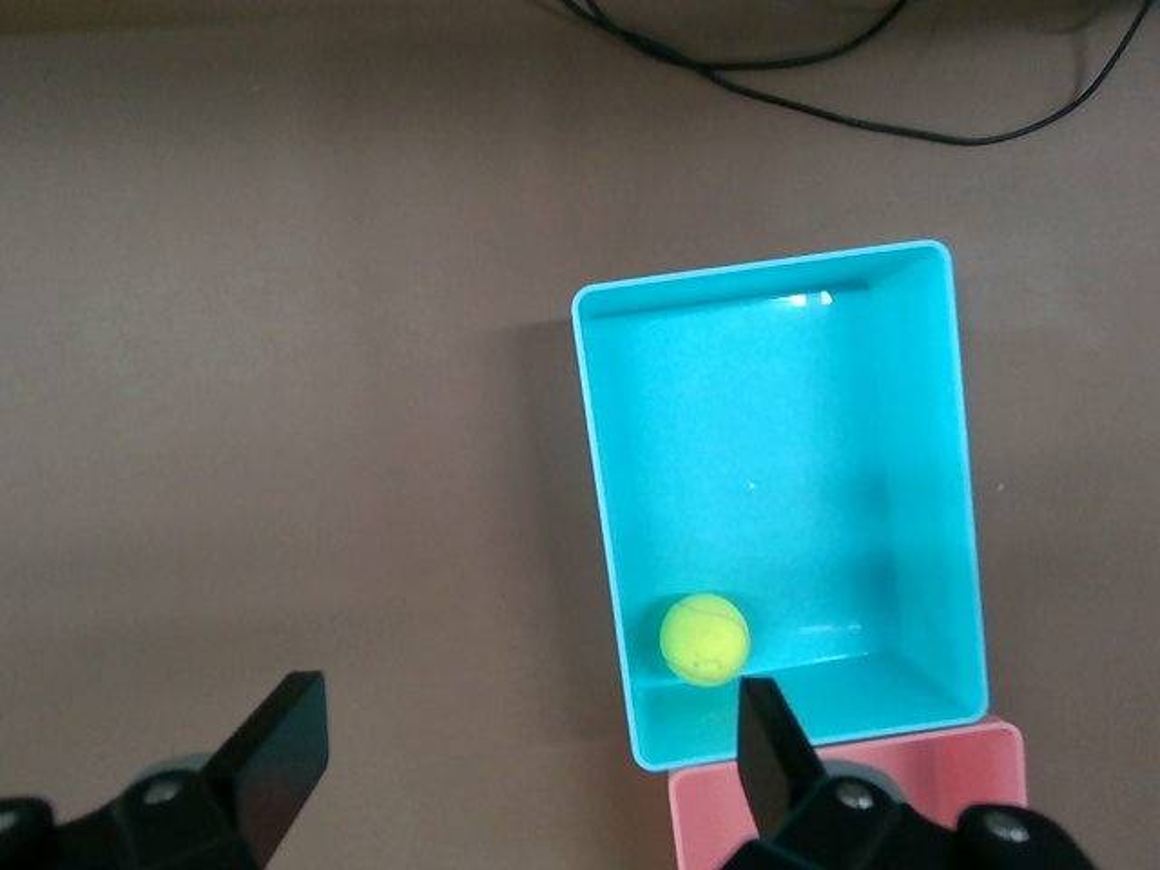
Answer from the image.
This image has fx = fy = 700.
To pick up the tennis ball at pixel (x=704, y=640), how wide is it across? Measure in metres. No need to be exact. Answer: About 0.07 m across.
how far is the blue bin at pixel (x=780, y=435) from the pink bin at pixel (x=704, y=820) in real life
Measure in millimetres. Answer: It comes to 316 mm.
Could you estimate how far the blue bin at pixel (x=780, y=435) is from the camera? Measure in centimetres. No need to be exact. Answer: Roughly 55 cm.
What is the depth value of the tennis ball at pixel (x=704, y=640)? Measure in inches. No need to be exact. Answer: 20 in or so.
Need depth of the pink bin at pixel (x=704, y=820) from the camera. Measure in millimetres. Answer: 564 mm.
